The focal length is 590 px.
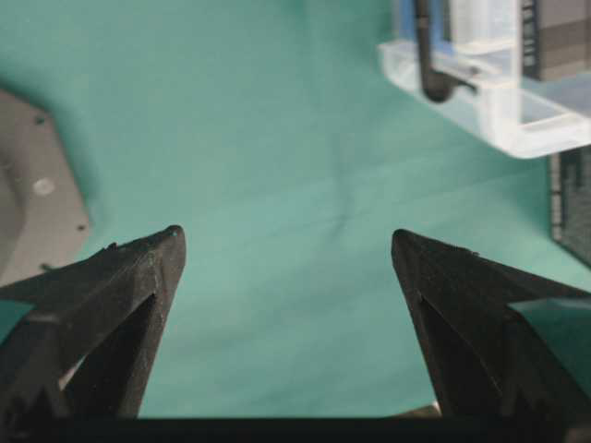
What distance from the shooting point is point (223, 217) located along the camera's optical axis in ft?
1.473

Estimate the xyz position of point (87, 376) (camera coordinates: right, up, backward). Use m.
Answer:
(-0.044, -0.035, -0.129)

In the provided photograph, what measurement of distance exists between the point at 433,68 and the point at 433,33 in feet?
0.080

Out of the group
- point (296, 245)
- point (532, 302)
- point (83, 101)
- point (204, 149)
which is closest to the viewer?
point (532, 302)

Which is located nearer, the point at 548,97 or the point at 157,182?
the point at 548,97

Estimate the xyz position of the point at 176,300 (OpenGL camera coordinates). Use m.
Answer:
(-0.088, -0.067, -0.471)

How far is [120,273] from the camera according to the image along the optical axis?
0.394 ft

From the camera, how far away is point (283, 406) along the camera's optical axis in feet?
1.790

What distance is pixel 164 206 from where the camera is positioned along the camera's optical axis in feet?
1.424

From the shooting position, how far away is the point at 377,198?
47.5 cm

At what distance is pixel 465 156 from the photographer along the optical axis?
478 millimetres

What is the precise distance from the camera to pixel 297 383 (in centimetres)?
53.7

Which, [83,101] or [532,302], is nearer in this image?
[532,302]

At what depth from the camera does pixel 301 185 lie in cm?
45.3

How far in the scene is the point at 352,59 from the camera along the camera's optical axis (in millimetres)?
422

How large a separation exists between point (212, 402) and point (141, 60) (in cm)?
30.4

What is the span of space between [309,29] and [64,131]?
181 millimetres

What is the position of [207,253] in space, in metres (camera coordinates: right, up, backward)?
(-0.062, -0.029, -0.459)

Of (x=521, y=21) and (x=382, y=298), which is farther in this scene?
(x=382, y=298)

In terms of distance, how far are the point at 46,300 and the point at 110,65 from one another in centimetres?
31.1

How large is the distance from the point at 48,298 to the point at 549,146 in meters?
0.266

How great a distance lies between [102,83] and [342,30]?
167mm

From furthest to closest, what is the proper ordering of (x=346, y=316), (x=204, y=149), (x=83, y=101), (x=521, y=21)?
(x=346, y=316)
(x=204, y=149)
(x=83, y=101)
(x=521, y=21)
